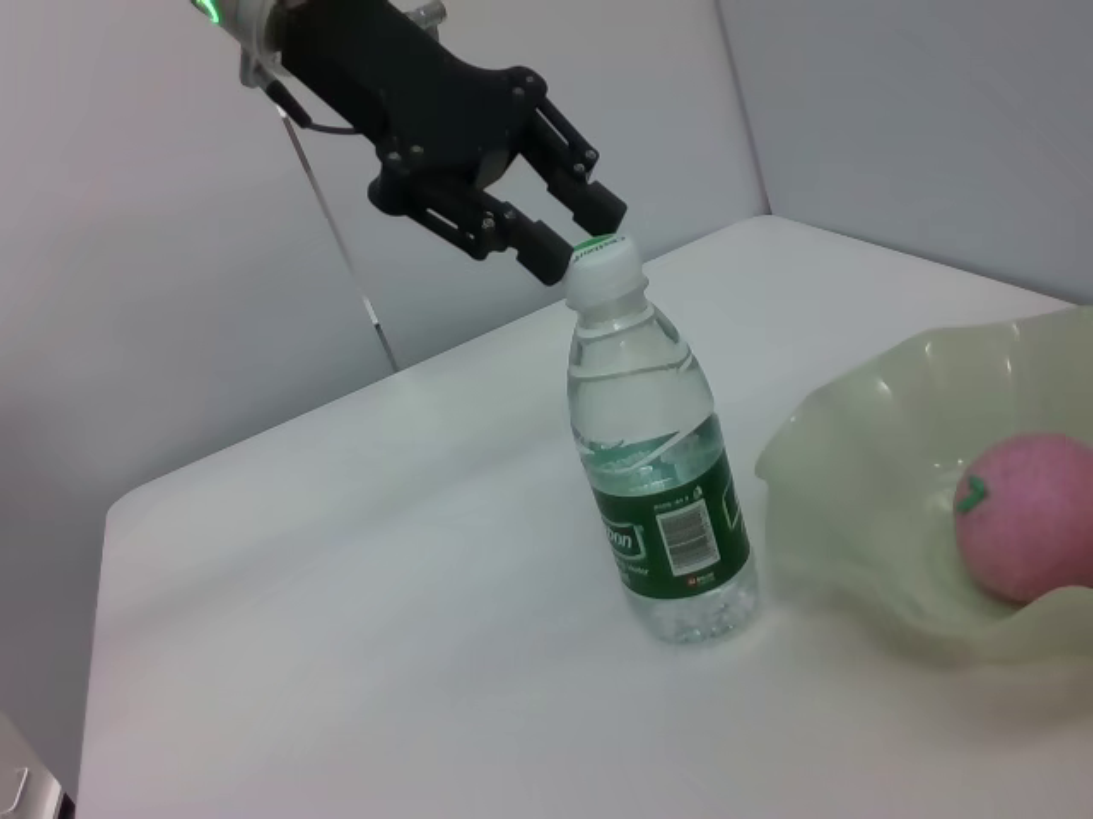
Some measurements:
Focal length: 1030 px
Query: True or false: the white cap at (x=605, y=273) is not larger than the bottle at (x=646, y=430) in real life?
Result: True.
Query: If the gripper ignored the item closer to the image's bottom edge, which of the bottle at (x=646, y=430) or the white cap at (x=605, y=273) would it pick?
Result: The white cap.
